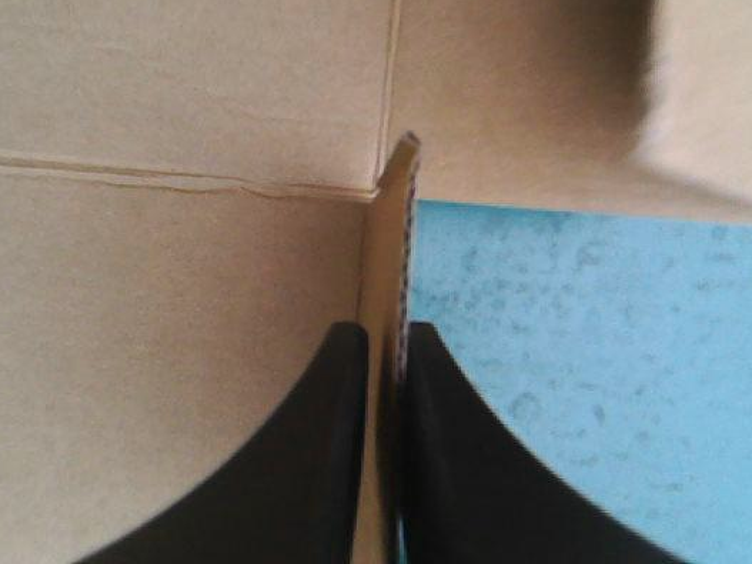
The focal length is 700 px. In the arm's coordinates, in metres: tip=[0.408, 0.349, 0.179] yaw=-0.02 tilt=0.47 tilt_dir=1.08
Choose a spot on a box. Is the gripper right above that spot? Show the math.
Box: at (179, 72)
Where the gripper would land: (317, 316)
Gap right in the picture ≈ -0.039 m
Gap up in the picture ≈ 0.066 m
Picture right, in the arm's axes = (cos(yaw), sin(yaw)) = (cos(-0.02), sin(-0.02)) = (1.000, -0.020)
Picture up, in the arm's axes = (-sin(yaw), cos(yaw)) = (0.020, 1.000)
Move = gap right · picture right + gap up · picture up = -0.039 · (1.000, -0.020) + 0.066 · (0.020, 1.000) = (-0.038, 0.067) m
New position = tip + move = (0.408, 0.349) + (-0.038, 0.067) = (0.370, 0.416) m
Distance to move = √((-0.038)² + 0.067²) = 0.077 m
Lined up (within 0.02 m)? 0.077 ≥ 0.02, so no
